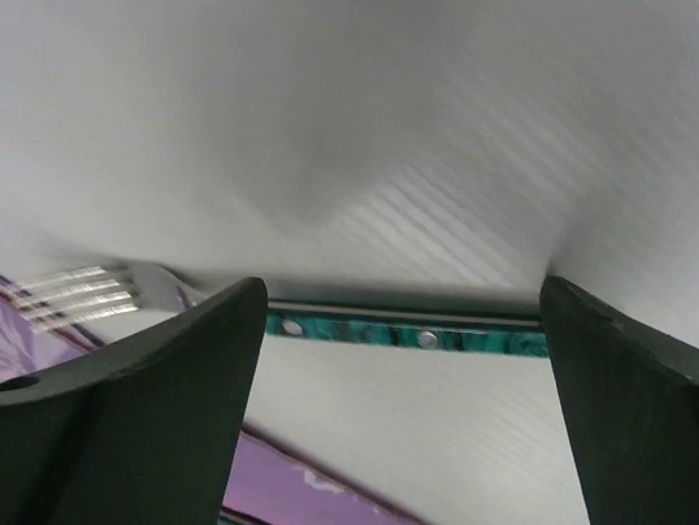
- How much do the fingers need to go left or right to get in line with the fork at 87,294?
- left by 13.0 centimeters
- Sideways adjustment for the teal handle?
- right by 2.8 centimeters
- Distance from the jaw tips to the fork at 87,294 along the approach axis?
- about 2.8 centimeters
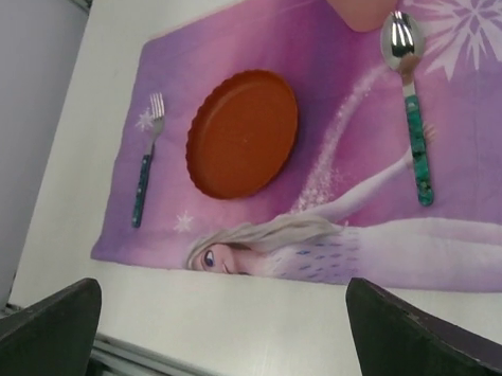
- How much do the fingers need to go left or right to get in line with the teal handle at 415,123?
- right by 18.5 centimeters
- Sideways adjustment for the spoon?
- right by 17.9 centimeters
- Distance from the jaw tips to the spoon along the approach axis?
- about 34.7 centimeters
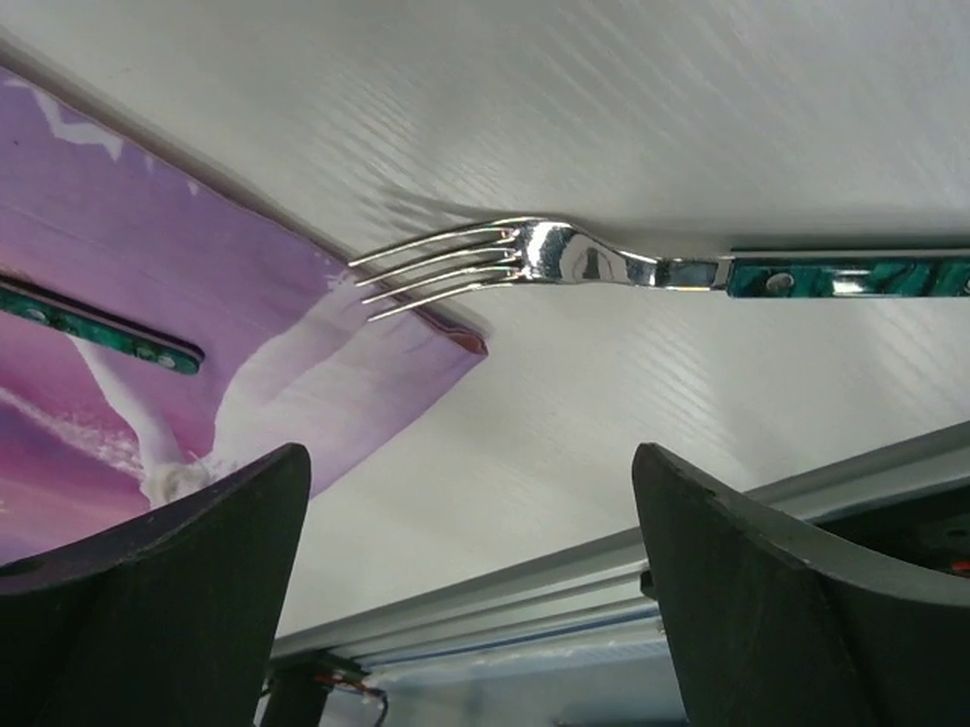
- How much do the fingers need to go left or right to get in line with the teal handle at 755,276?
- right by 7.1 centimeters
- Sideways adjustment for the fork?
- right by 1.3 centimeters
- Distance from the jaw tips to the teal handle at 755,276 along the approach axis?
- about 3.1 centimeters
